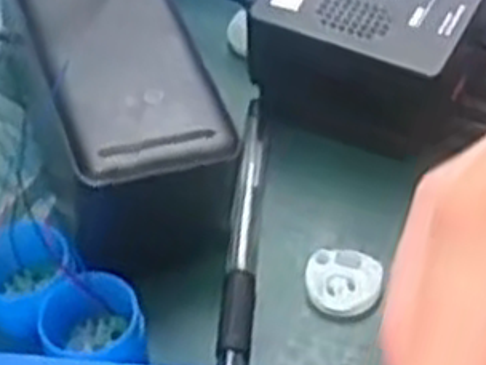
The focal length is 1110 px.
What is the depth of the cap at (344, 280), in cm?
37.6
